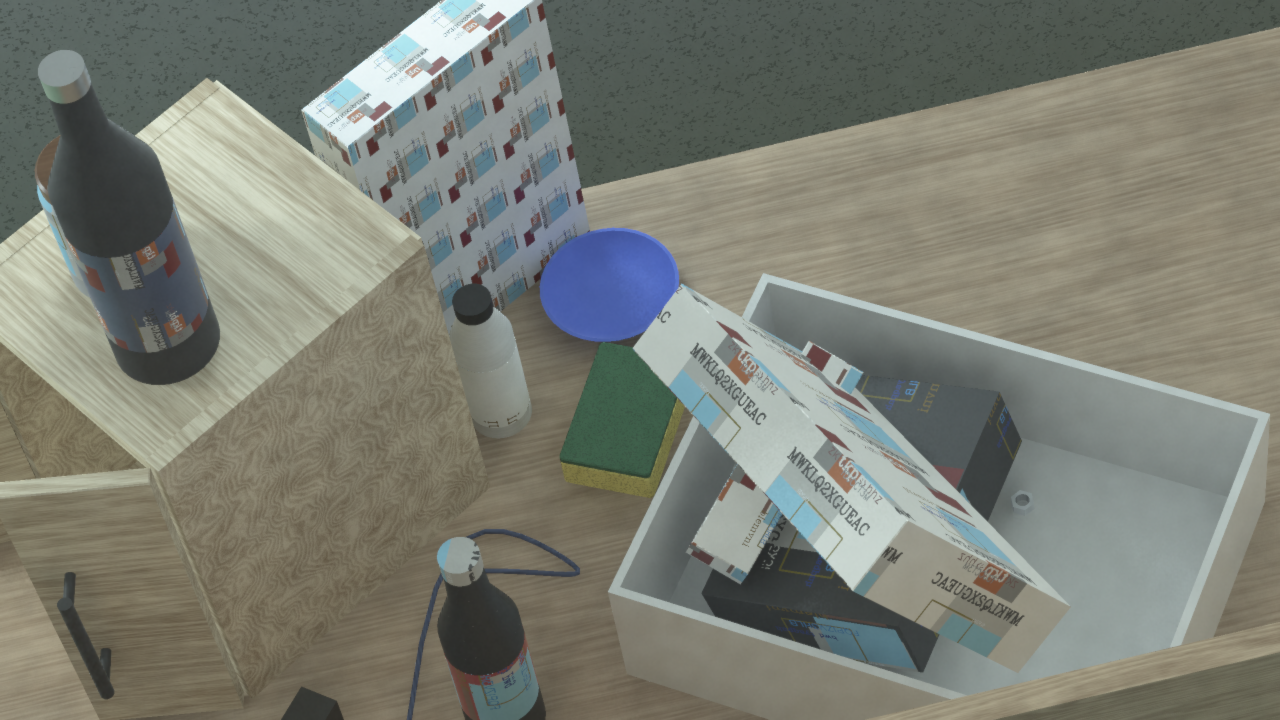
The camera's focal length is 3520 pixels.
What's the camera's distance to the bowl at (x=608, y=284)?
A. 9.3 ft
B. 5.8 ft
A
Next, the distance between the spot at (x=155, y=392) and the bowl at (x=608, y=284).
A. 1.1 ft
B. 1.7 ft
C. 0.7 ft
B
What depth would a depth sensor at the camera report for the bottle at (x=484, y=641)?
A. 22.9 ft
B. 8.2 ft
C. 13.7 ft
B
